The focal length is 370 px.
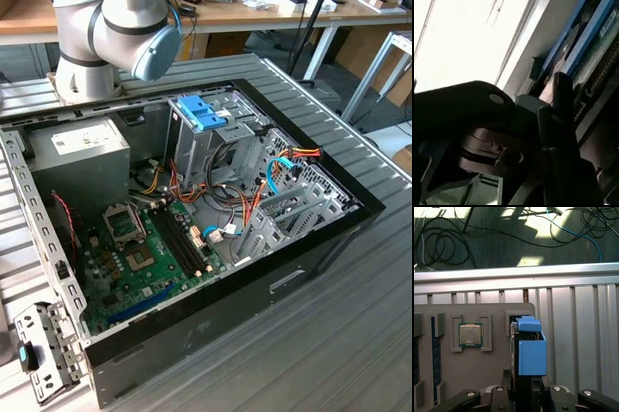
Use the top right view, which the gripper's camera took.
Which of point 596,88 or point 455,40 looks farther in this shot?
point 455,40

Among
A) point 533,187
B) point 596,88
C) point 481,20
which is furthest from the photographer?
point 481,20

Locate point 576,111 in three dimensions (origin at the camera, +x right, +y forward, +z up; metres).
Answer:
(0.021, 0.128, -0.003)

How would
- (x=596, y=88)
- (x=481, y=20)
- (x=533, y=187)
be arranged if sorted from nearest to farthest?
(x=533, y=187) → (x=596, y=88) → (x=481, y=20)

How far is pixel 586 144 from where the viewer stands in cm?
12.5

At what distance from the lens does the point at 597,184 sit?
91 mm

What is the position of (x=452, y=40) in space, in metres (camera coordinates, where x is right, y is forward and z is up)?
(-0.046, 0.285, 0.045)

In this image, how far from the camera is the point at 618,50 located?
11.7 centimetres

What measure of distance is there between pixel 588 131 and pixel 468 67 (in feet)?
0.599

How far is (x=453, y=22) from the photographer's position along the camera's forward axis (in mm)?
279

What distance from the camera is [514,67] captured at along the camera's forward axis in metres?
0.285

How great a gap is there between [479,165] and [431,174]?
0.015 metres

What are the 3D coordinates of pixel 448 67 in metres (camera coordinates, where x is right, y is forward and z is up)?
(-0.051, 0.295, 0.026)

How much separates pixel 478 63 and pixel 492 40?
0.86 inches

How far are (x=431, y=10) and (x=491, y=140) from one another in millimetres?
194

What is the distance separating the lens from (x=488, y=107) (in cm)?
10.9

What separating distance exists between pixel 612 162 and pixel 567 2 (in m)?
0.157

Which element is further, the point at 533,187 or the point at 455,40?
the point at 455,40

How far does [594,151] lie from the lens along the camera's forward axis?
0.414 ft

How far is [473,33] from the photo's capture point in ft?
0.922

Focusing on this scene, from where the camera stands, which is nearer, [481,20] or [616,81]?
[616,81]

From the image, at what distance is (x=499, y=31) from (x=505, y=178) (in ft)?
0.598

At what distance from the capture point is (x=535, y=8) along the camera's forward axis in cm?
26.7
